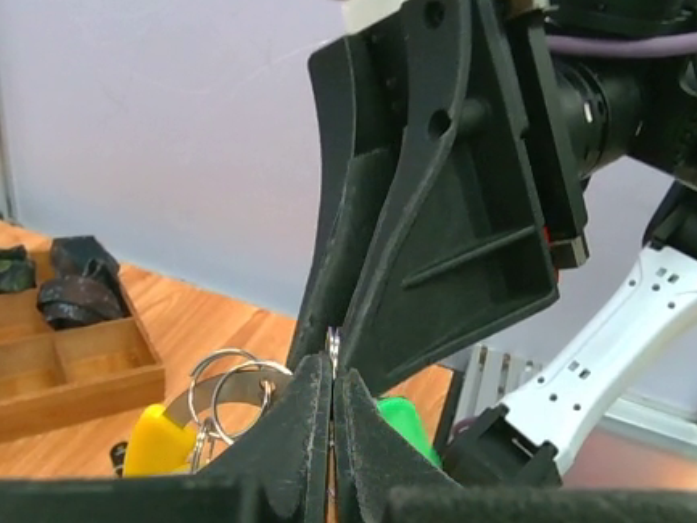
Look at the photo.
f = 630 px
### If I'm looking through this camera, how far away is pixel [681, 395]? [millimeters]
about 761 mm

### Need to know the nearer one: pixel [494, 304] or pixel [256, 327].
pixel [494, 304]

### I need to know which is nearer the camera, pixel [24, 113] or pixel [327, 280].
pixel [327, 280]

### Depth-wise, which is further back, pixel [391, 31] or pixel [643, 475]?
pixel [643, 475]

